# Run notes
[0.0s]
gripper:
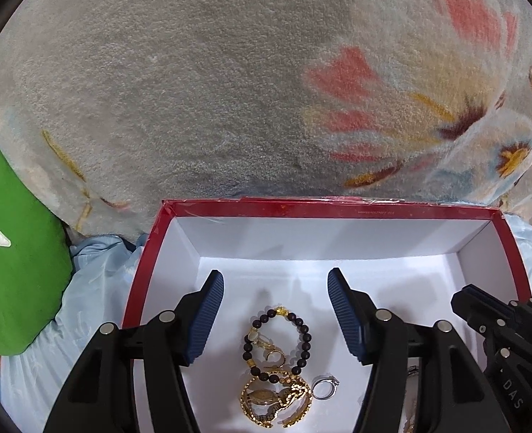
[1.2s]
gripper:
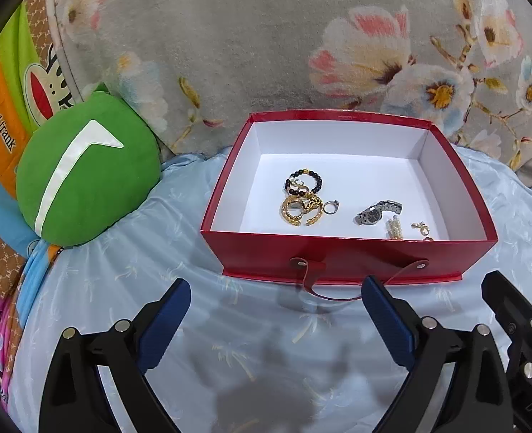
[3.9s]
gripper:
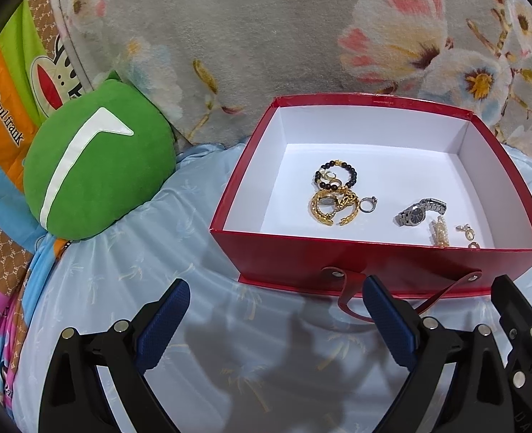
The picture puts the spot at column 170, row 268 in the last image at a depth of 253 millimeters.
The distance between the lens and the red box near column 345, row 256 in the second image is 195 millimeters.
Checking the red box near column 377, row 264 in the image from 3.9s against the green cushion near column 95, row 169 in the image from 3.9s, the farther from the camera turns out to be the green cushion.
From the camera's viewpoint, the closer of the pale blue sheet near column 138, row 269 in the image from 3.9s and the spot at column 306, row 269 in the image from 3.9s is the spot at column 306, row 269 in the image from 3.9s.
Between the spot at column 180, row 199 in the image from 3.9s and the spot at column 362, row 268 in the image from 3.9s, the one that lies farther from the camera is the spot at column 180, row 199 in the image from 3.9s.
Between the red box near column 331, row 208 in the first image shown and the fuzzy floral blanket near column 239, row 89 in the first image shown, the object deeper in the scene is the red box.
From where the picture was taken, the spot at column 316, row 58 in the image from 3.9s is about 263 millimeters away.
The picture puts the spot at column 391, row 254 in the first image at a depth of 200 millimeters.
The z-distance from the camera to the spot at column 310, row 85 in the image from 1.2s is 327 millimeters.
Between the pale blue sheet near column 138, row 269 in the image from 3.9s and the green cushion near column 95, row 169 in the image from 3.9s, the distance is 199 millimeters.
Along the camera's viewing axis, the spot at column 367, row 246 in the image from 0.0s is 188 millimeters out.
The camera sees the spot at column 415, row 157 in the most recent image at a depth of 281 millimeters.
